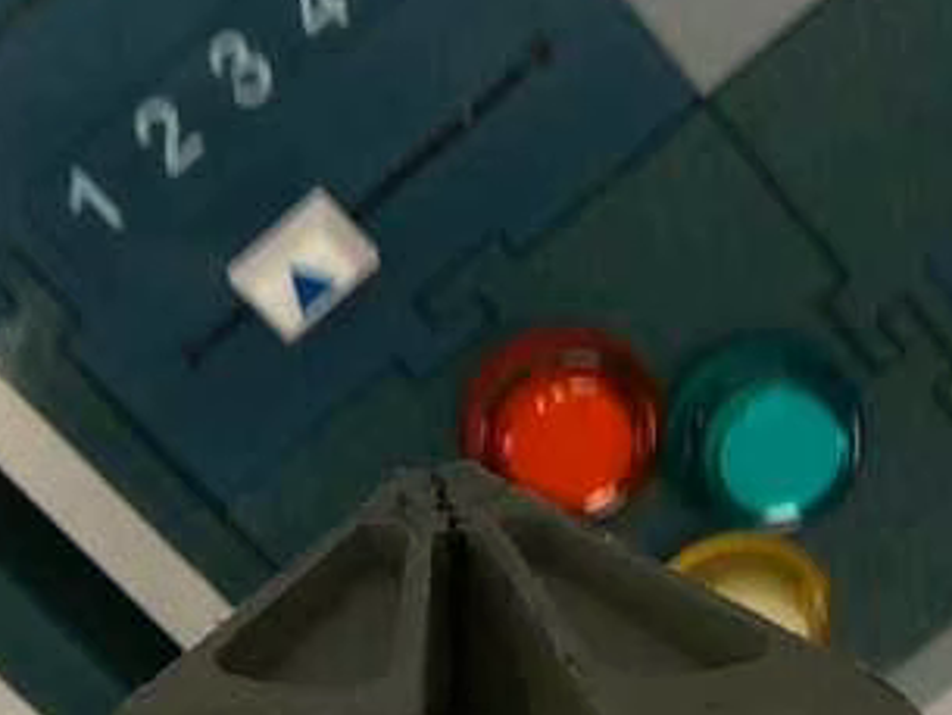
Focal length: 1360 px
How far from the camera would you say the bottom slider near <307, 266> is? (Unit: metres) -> 0.204 metres.
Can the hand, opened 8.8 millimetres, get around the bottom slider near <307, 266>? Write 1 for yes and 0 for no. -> 0
